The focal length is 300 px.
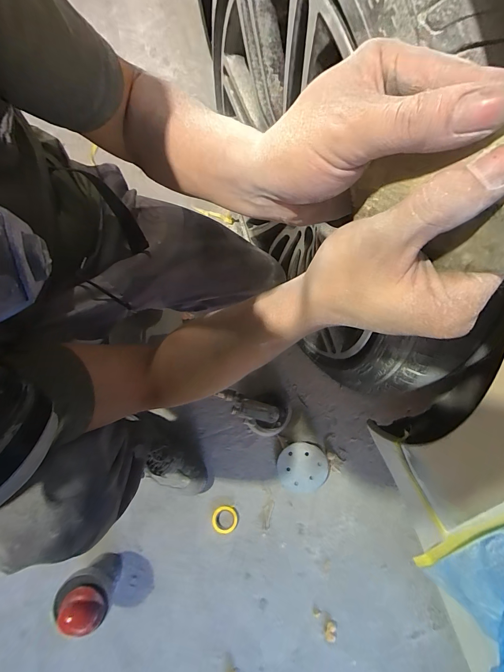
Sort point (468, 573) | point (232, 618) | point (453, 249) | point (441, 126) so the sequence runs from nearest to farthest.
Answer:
1. point (441, 126)
2. point (453, 249)
3. point (468, 573)
4. point (232, 618)

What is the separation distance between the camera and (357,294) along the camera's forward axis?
0.159 m

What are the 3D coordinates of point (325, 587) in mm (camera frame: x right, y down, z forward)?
(160, 546, 648)

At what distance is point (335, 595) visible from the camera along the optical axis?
0.640 meters

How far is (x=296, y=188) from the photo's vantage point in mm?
168

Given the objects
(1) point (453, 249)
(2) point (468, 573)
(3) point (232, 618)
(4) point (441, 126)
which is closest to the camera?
(4) point (441, 126)

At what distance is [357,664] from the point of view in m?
0.609

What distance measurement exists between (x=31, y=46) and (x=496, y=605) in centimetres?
72.7

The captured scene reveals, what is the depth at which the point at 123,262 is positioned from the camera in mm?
446

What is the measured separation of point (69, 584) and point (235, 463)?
0.387 meters

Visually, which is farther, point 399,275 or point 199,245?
point 199,245

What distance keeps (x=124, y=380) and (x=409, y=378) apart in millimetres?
311

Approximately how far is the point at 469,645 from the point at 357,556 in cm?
24.1

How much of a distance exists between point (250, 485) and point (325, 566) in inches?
9.25

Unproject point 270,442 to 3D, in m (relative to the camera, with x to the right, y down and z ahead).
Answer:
(0.045, 0.259, 0.727)

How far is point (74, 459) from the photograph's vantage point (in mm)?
275

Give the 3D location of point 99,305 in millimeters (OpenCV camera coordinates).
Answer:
(-211, -42, 414)

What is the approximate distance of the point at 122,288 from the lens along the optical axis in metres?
0.438

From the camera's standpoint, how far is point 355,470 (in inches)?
28.17

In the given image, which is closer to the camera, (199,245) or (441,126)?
(441,126)

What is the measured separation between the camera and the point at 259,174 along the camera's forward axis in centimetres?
18.1
